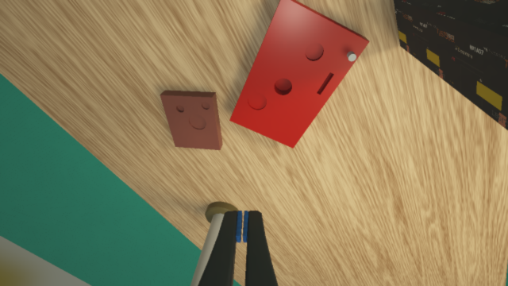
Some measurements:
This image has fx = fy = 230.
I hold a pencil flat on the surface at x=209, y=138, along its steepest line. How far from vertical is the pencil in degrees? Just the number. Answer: 90
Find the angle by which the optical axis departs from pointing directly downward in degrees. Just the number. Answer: 38
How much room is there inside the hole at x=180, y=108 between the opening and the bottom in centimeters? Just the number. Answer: 0.6
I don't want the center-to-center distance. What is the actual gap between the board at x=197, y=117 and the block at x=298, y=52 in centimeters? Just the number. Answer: 2.5
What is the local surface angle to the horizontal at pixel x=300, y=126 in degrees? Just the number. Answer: 0
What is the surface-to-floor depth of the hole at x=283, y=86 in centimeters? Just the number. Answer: 1.8
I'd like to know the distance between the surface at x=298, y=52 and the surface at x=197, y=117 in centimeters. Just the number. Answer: 20.5
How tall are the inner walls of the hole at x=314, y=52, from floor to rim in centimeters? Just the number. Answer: 0.7
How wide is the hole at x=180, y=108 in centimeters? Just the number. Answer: 1.5
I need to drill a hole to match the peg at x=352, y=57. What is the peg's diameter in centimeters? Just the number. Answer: 0.9
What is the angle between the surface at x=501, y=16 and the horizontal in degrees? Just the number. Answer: 90
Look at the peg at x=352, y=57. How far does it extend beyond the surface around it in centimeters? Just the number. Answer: 1.2
